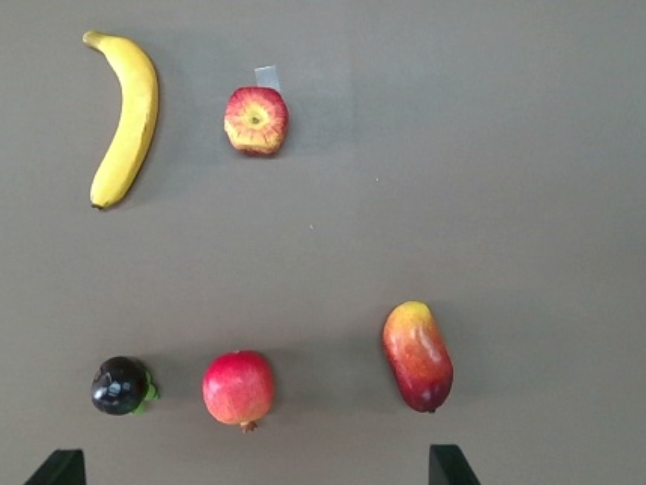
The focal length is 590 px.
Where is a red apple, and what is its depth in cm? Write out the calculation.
Position in the image: (255, 119)
Edges: (256, 86), (256, 154)
Size in pixels = 154 - 86 = 68 px
Actual size ≈ 6.8 cm
Distance from the camera = focal length · actual size / size in pixels = 590 · 6.8 / 68 = 59.0 cm
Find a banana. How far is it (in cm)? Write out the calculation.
Position in the image: (124, 157)
Edges: (119, 37), (126, 191)
Size in pixels = √((126 - 119)² + (191 - 37)²) = 154 px
Actual size ≈ 16.5 cm
Distance from the camera = focal length · actual size / size in pixels = 590 · 16.5 / 154 = 63.2 cm
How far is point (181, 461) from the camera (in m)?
0.68
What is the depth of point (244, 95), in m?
0.59
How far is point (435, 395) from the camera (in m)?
0.61
